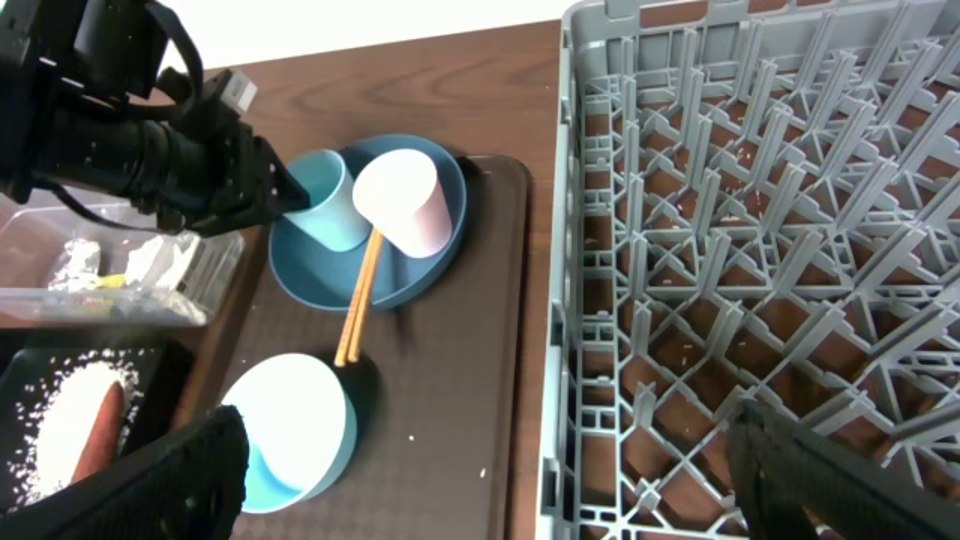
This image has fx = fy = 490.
Keeping the gripper fixed, which way in the image must the pale pink cup @ (x=398, y=192) be moved to line up with it: left or right?
Answer:
right
Given the fingertips' 70 centimeters straight-line range, does the light blue cup @ (x=332, y=222) lie in range?
Answer:
yes
